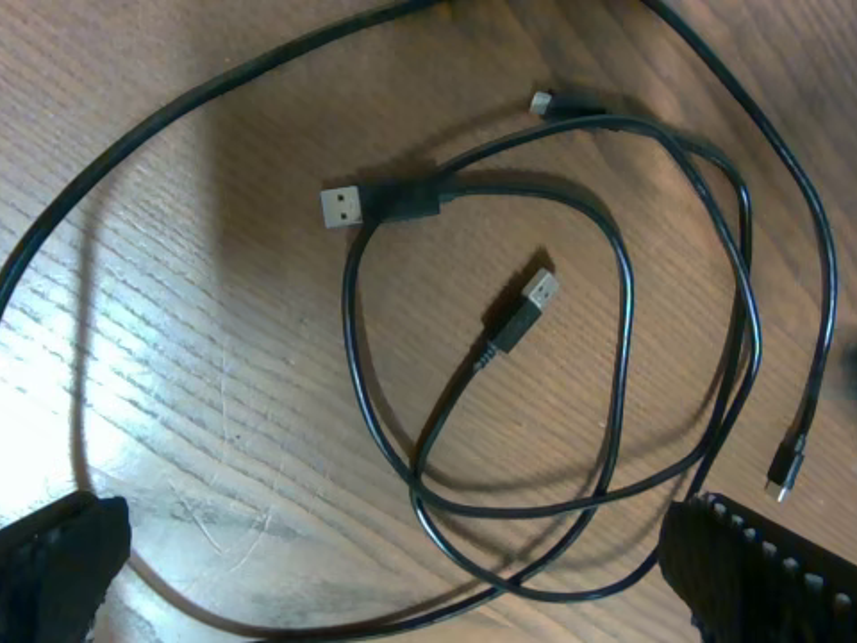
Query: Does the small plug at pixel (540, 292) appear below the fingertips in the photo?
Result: No.
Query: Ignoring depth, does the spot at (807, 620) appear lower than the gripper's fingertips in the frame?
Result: Yes.
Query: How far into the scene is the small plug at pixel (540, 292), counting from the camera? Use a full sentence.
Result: The camera sees the small plug at pixel (540, 292) at a depth of 22.1 cm.
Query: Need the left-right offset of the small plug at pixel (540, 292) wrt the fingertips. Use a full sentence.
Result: The side-to-side move that centers the gripper on the small plug at pixel (540, 292) is 5.5 cm to the right.
